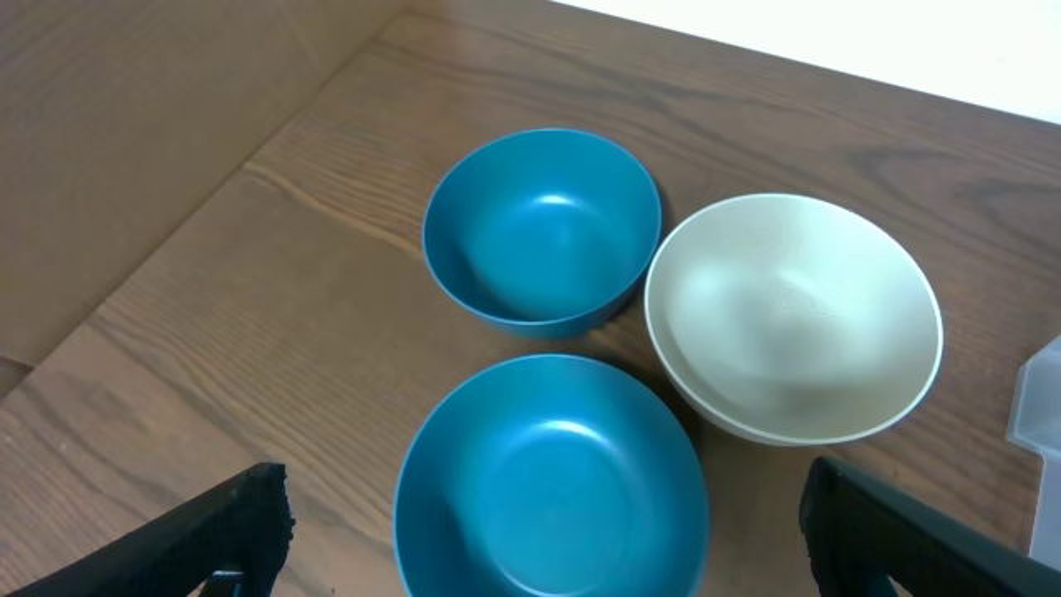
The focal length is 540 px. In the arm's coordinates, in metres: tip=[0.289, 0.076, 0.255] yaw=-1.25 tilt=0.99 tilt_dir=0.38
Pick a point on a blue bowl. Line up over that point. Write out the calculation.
Blue bowl: pixel (547, 481)
Going straight down, the gripper lands at: (574, 575)
Gap right in the image ≈ -0.016 m
Gap up in the image ≈ 0.055 m
Image right, in the arm's axes = (cos(yaw), sin(yaw)) = (cos(-1.25), sin(-1.25)) = (0.315, -0.949)
Image up, in the arm's axes = (-sin(yaw), cos(yaw)) = (0.949, 0.315)
Move = gap right * image right + gap up * image up = -0.016 * (0.315, -0.949) + 0.055 * (0.949, 0.315) = (0.047, 0.033) m
Target = tip + move = (0.289, 0.076) + (0.047, 0.033) = (0.336, 0.109) m
Length of the move = sqrt(0.047^2 + 0.033^2) = 0.057 m
Already lined up (within 0.02 m)? 0.057 >= 0.02, so no
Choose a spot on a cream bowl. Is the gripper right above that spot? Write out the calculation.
Cream bowl: pixel (793, 315)
Going straight down, the gripper lands at: (574, 575)
Gap right in the image ≈ 0.163 m
Gap up in the image ≈ 0.167 m
Image right, in the arm's axes = (cos(yaw), sin(yaw)) = (cos(-1.25), sin(-1.25)) = (0.315, -0.949)
Image up, in the arm's axes = (-sin(yaw), cos(yaw)) = (0.949, 0.315)
Move = gap right * image right + gap up * image up = 0.163 * (0.315, -0.949) + 0.167 * (0.949, 0.315) = (0.210, -0.102) m
Target = tip + move = (0.289, 0.076) + (0.210, -0.102) = (0.499, -0.026) m
Length of the move = sqrt(0.210^2 + (-0.102)^2) = 0.233 m
Lined up (within 0.02 m)? 0.233 >= 0.02, so no
